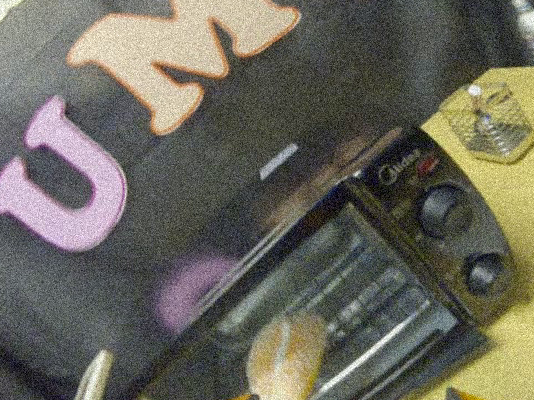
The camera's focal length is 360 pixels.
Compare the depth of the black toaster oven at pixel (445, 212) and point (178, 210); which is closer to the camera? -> black toaster oven at pixel (445, 212)
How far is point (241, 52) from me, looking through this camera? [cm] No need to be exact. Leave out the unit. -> 64
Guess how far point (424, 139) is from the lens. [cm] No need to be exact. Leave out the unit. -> 19
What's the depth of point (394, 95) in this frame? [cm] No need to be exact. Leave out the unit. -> 69
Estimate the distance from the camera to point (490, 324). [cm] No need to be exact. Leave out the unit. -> 24
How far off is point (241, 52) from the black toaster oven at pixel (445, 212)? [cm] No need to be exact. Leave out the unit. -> 59
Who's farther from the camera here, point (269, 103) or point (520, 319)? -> point (269, 103)
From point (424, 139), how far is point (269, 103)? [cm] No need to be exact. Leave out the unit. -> 53
